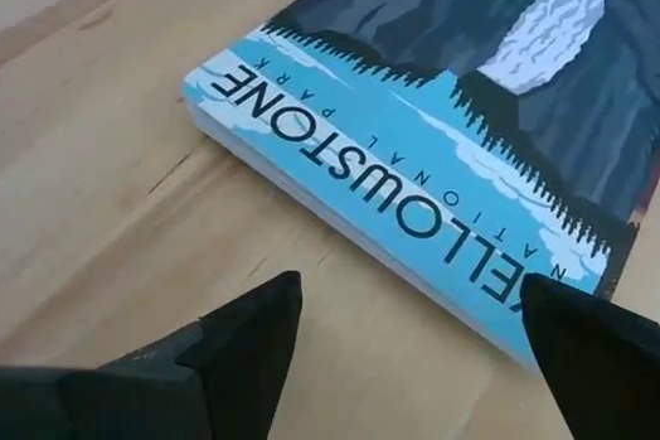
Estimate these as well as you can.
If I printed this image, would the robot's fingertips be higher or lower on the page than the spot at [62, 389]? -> Higher
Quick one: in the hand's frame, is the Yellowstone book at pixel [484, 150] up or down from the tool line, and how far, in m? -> Up: 0.027 m
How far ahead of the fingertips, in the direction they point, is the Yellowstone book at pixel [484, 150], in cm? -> 5.4 cm
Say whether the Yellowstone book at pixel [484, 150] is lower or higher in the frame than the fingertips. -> Higher
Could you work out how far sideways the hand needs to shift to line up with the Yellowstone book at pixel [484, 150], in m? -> Right: 0.035 m
